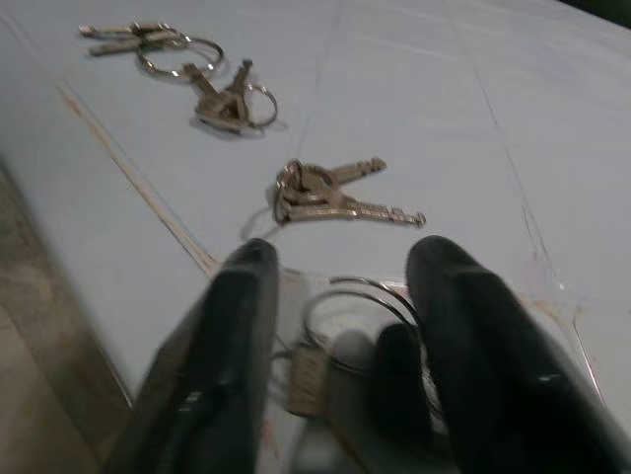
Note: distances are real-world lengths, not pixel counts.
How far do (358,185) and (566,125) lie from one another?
0.605 feet

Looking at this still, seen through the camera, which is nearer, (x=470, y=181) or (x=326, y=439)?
(x=326, y=439)

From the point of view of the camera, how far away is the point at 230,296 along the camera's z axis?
0.071 m

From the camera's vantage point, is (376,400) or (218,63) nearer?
(376,400)

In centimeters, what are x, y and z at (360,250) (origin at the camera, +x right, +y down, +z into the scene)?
(1.5, 0.7, 13.7)

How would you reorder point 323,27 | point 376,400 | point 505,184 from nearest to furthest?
point 376,400 < point 505,184 < point 323,27

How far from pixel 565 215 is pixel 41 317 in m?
0.207

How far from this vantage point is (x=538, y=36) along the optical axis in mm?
423

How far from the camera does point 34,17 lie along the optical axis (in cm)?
19.3

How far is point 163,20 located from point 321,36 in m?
0.101

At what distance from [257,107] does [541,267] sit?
0.138 meters

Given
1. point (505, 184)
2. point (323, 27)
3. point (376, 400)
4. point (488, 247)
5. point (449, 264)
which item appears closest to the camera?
point (449, 264)

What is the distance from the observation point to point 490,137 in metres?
0.223

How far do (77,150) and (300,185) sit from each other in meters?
0.079

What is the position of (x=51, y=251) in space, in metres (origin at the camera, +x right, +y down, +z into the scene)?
(-0.077, 0.006, 0.117)

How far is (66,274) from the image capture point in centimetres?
11.2

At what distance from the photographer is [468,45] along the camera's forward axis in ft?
1.109

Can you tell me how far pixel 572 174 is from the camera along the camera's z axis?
0.216 metres

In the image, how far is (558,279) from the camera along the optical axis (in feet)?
0.496

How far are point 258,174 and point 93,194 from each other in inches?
2.21

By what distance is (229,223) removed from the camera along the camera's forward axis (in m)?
0.132

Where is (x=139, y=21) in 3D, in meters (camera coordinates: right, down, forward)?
(-0.095, -0.112, 0.217)

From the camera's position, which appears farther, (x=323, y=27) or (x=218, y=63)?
(x=323, y=27)
